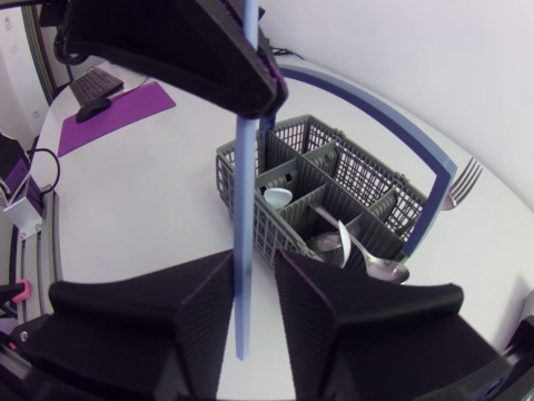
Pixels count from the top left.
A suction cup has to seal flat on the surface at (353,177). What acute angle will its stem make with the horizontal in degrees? 2 deg
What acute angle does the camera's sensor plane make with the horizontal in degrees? 41 deg
